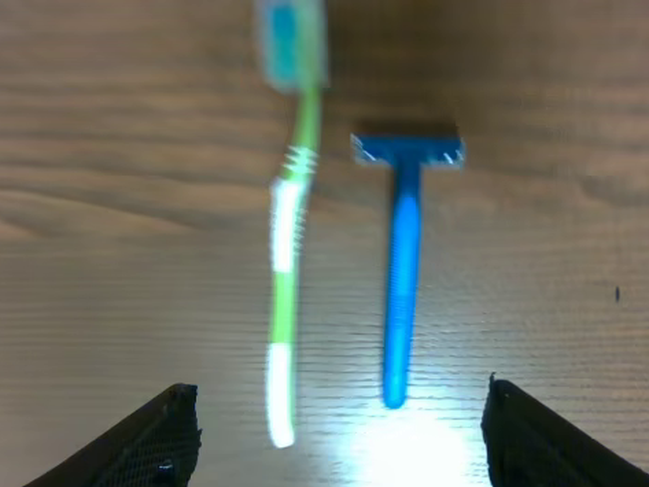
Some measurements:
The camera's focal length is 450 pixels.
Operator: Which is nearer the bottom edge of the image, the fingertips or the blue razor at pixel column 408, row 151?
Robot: the fingertips
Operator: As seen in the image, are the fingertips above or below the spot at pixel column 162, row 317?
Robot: below
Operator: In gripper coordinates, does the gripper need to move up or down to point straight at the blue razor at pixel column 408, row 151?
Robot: up
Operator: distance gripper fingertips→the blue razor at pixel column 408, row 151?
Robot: 4.2 inches
